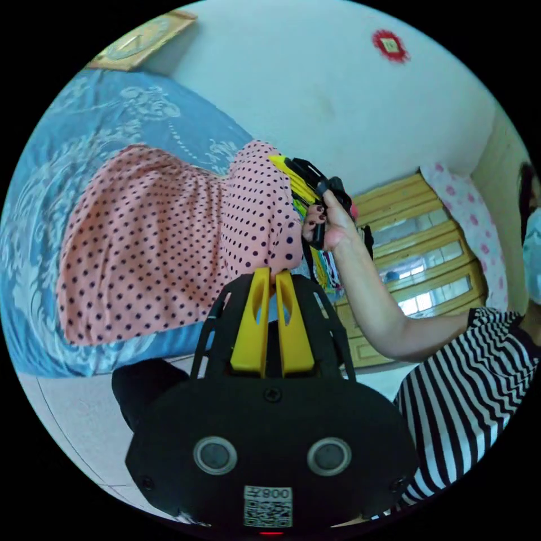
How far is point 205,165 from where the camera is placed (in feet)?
0.804

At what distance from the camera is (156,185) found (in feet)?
0.497

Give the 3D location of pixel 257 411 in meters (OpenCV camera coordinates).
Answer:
(-0.005, 0.046, 0.042)

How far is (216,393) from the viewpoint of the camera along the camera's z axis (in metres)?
0.046

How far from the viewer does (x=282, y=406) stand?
4.3 centimetres

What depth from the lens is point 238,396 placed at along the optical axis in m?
0.046

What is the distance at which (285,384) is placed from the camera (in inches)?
1.98

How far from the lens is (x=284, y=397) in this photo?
0.046 meters

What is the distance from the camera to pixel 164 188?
0.526ft

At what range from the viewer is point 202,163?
237 millimetres

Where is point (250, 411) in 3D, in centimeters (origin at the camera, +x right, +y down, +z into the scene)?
(-0.8, 4.6, 4.2)
